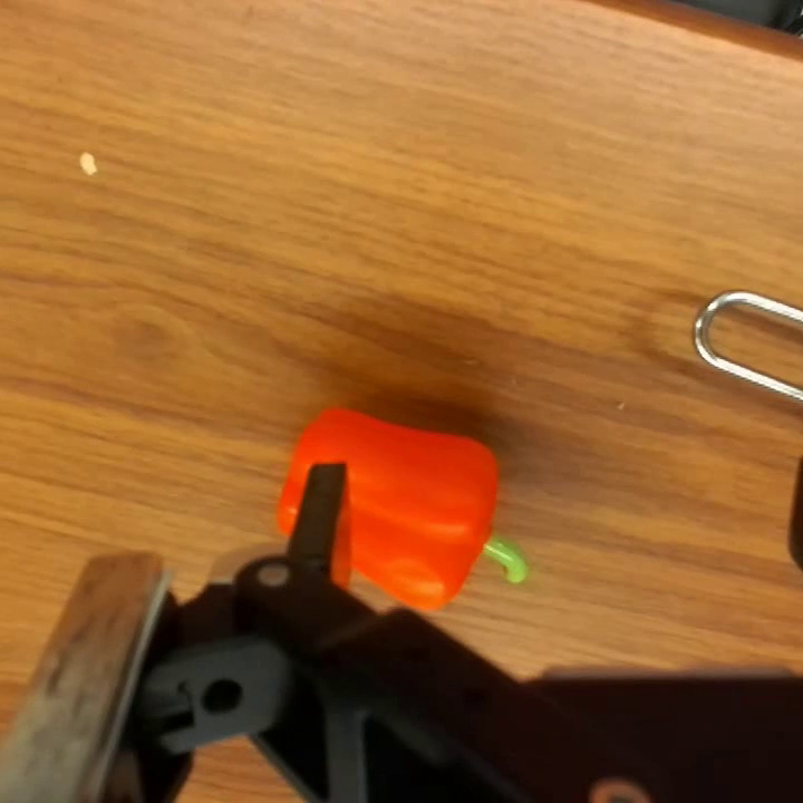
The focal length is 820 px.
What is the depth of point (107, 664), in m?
0.095
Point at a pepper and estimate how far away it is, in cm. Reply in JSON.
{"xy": [421, 472], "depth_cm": 21.3}
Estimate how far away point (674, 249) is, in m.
0.227
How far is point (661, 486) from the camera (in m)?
0.257
